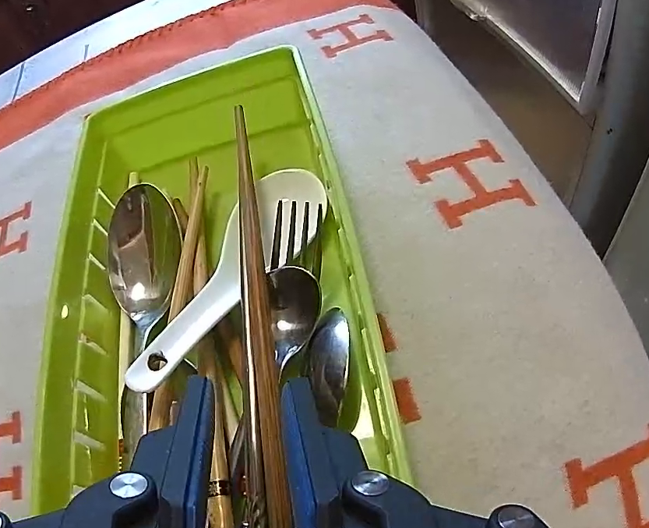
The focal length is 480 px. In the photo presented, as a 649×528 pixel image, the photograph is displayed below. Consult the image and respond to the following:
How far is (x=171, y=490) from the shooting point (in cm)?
7.4

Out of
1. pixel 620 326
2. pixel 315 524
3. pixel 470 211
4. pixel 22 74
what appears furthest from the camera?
pixel 22 74

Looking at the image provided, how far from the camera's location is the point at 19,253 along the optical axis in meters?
0.25

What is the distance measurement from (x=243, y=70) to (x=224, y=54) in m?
0.10

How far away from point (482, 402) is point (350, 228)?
3.10 inches

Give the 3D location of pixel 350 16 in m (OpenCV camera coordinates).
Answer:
(0.025, -0.177, 0.313)

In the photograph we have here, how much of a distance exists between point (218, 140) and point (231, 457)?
0.567 feet

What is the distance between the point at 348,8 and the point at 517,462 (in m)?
0.31

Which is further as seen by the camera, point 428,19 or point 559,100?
point 428,19

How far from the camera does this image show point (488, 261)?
0.631ft

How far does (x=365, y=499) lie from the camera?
0.251ft

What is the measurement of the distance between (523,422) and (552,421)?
0.01 meters

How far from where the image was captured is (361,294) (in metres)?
0.14

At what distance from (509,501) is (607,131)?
54.9 centimetres

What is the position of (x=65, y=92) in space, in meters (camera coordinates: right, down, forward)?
(-0.214, -0.149, 0.343)

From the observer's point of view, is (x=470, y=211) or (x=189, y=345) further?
(x=470, y=211)

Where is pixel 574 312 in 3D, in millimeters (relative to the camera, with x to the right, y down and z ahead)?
(102, 18, 174)

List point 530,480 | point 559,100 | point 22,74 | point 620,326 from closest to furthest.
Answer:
point 530,480 → point 620,326 → point 22,74 → point 559,100

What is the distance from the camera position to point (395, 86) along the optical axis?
26.2 centimetres

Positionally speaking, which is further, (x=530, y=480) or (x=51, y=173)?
(x=51, y=173)

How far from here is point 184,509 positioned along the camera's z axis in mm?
70

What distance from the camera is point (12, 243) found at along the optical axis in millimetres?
255

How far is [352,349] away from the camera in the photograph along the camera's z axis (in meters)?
0.16
